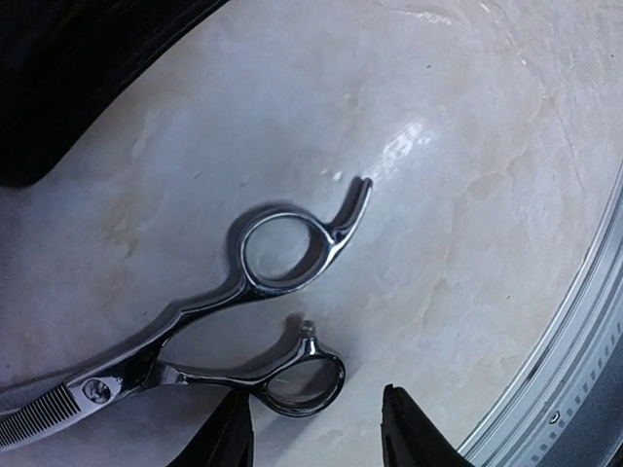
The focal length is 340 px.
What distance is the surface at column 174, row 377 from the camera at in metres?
0.090 m

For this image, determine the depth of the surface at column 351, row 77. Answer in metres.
0.092 m

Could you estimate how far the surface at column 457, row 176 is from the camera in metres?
0.109 m

